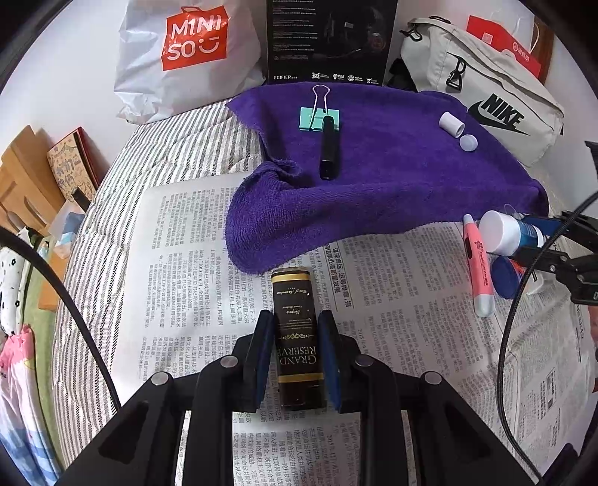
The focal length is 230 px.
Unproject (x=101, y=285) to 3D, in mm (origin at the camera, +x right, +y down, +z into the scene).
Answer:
(-155, 21, 133)

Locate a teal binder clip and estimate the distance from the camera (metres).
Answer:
(319, 117), 0.208 metres

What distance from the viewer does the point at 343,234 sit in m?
0.150

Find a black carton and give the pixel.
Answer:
[329,41]

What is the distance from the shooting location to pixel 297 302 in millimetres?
122

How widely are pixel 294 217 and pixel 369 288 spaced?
0.063m

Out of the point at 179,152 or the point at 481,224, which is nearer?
the point at 481,224

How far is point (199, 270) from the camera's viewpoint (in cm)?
14.0

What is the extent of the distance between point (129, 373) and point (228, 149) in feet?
0.710

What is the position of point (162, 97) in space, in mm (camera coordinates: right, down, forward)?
(-192, -233, 225)

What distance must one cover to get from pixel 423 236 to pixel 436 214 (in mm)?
21

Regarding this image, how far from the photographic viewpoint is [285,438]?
0.092 m

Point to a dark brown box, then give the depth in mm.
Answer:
(293, 310), 120 mm

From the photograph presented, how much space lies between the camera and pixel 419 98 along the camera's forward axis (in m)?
0.245

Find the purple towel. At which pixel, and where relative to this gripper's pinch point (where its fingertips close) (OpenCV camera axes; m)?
[392, 175], offset (0.086, -0.110, 0.052)

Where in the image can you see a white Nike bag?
(486, 97)

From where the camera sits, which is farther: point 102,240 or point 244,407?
point 102,240

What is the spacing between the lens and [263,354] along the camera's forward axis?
86mm

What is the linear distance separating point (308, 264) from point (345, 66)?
0.372 m

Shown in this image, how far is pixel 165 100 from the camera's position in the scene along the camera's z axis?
0.233 metres

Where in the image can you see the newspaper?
(179, 261)

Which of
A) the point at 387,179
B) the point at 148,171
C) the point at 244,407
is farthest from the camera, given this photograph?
the point at 148,171

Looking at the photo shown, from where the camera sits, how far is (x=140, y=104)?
0.226m
